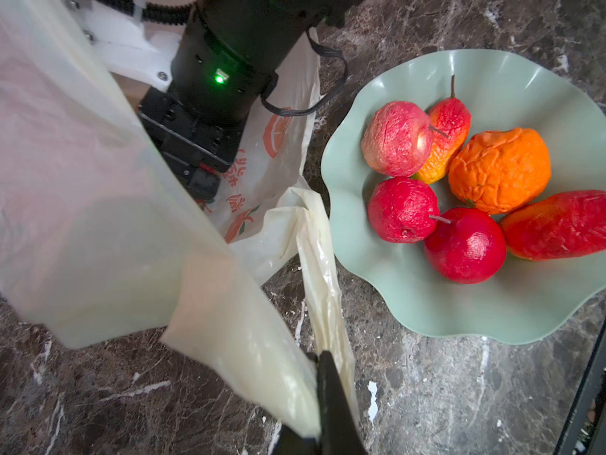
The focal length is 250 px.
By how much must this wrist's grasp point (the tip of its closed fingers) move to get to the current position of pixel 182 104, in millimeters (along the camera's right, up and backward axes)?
(-83, 122, -71)

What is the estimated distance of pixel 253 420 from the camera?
0.830ft

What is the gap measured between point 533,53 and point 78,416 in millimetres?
614

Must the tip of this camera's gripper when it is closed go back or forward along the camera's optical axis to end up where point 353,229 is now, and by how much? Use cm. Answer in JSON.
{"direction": "forward", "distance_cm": 12.7}

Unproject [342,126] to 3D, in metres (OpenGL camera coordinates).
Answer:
(0.036, 0.084, -0.222)

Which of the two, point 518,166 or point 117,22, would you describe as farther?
point 518,166

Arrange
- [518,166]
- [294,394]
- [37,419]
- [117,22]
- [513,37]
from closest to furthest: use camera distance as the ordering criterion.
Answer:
[294,394]
[117,22]
[518,166]
[513,37]
[37,419]

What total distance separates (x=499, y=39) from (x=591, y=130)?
15.6 cm

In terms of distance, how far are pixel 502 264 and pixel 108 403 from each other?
0.41m

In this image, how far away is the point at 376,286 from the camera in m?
0.19

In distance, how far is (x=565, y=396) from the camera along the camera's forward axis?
203 mm

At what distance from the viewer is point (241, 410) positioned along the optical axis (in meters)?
0.26

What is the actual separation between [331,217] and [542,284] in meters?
0.17

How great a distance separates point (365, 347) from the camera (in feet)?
0.80

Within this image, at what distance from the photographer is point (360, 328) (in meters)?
0.25

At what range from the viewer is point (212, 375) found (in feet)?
0.89

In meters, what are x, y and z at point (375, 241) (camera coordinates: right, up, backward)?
(0.068, -0.012, -0.236)

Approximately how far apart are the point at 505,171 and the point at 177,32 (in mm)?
236

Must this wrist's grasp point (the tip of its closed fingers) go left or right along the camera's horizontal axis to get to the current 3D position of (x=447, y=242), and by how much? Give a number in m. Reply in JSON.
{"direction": "right", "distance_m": 0.109}

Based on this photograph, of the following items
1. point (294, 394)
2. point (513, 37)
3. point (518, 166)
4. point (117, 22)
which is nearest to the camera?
point (294, 394)

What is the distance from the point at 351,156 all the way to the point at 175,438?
1.021ft

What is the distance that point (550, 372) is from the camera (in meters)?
0.21

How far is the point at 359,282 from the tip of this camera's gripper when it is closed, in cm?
16.6

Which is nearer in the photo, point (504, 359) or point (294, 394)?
point (294, 394)

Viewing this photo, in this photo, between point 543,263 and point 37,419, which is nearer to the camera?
point 543,263

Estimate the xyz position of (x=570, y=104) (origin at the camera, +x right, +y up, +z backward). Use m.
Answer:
(0.210, 0.091, -0.185)

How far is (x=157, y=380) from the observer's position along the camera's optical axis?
0.924ft
